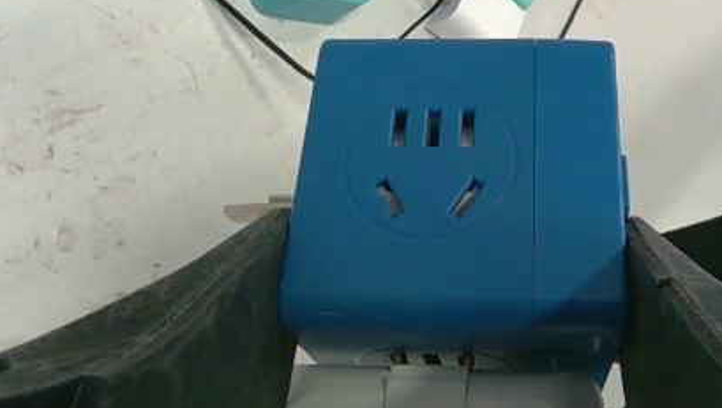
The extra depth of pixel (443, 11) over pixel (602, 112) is 10.6 inches.
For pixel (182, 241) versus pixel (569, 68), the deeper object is pixel (182, 241).
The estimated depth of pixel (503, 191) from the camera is 5.2 inches.
